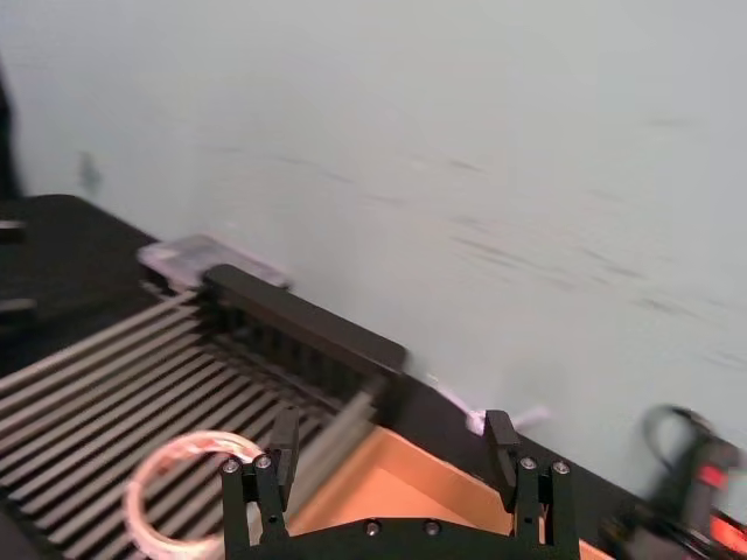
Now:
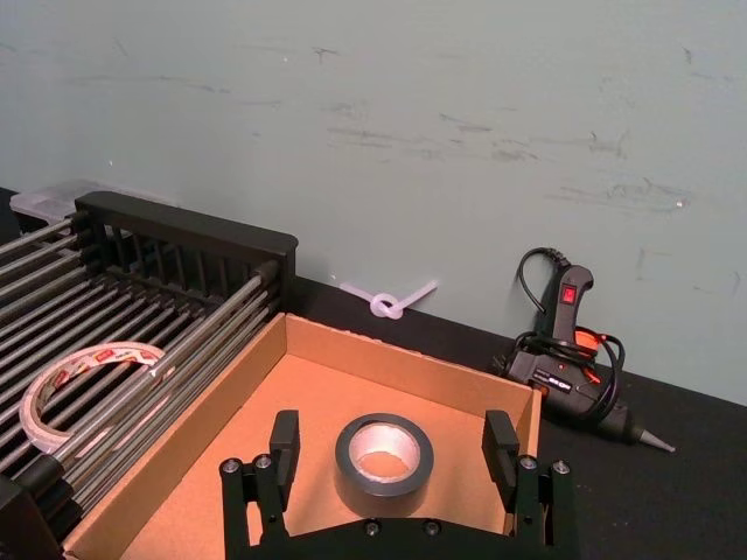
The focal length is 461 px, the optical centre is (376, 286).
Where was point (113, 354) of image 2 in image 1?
[214, 443]
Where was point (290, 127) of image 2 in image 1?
[414, 229]
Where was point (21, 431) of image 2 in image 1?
[123, 521]
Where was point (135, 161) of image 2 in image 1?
[255, 228]
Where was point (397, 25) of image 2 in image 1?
[549, 155]
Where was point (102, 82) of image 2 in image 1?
[238, 154]
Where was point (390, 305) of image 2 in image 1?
hidden
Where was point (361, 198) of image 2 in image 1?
[477, 311]
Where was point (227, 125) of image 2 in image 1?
[349, 214]
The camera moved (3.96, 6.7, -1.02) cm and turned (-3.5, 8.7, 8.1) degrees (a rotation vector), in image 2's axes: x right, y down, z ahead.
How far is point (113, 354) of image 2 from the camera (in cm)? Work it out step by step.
Same point in image 1: (214, 443)
Lens distortion: small
Without the rotation = (214, 443) rotated by (3.5, -8.7, -8.1) degrees = (159, 448)
Disparity in y = 448 − 354 = 94 px
Pixels from centre = 448 − 286 = 162 px
Depth = (focal length × move down − pixels from centre × move ahead) ÷ disparity = (461 × 6.7 − 162 × (-1.02)) ÷ 94 = (3088.7 − (-165.24)) ÷ 94 = 3253.94 ÷ 94 = 34.6 cm
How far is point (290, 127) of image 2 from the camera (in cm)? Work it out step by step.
Same point in image 1: (414, 229)
Lens distortion: small
Without the rotation = (414, 229) rotated by (3.5, -8.7, -8.1) degrees = (334, 200)
Disparity in y = 200 − 127 = 73 px
Pixels from centre = 200 − 286 = -86 px
Depth = (focal length × move down − pixels from centre × move ahead) ÷ disparity = (461 × 6.7 − (-86) × (-1.02)) ÷ 73 = (3088.7 − 87.72) ÷ 73 = 3000.98 ÷ 73 = 41.1 cm
